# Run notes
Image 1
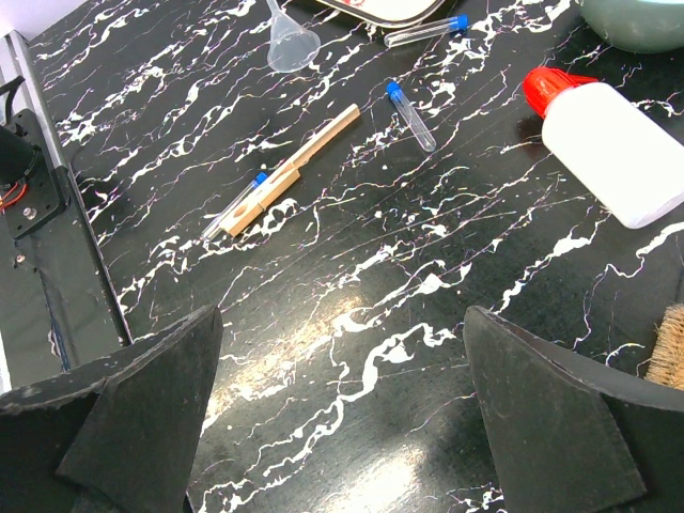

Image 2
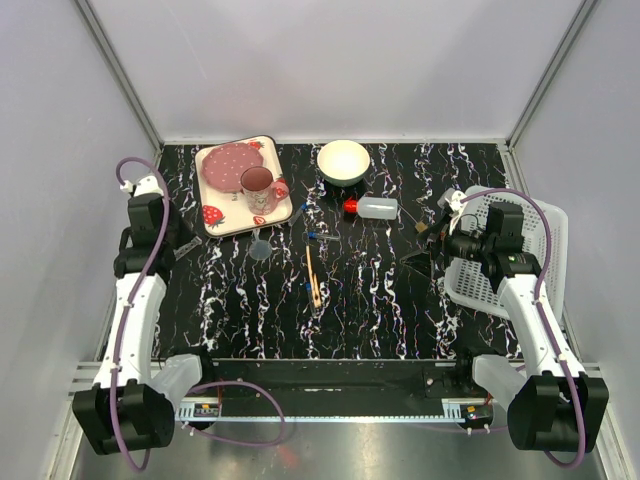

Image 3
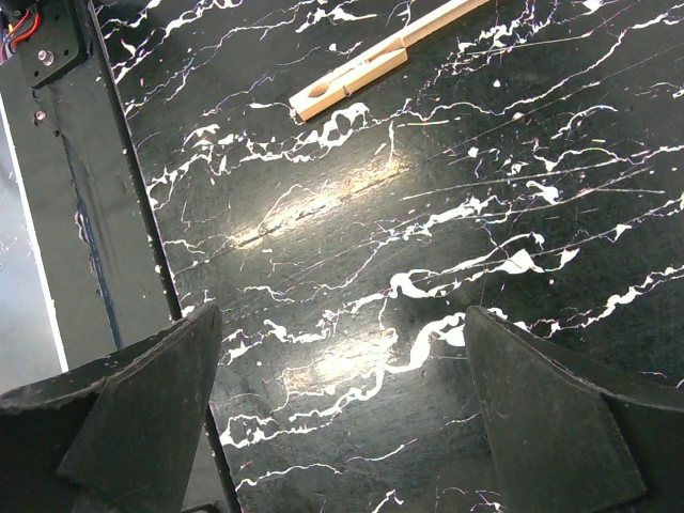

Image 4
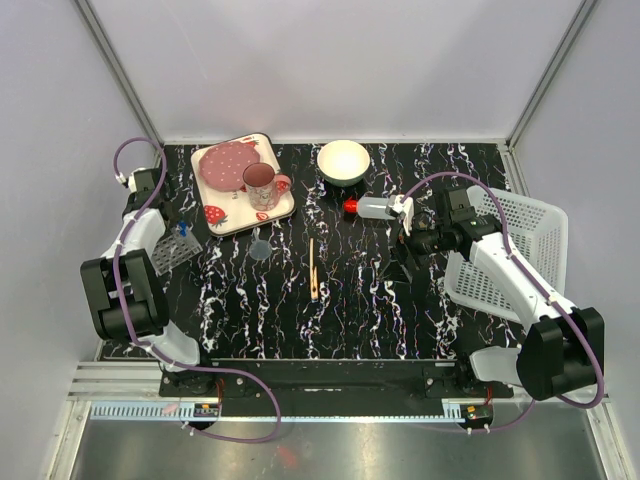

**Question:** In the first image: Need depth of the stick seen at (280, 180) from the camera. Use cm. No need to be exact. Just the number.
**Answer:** 40

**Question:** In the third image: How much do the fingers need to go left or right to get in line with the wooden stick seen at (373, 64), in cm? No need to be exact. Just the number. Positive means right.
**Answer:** 2

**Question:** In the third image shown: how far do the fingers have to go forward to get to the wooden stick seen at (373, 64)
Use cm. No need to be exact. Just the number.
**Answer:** 21

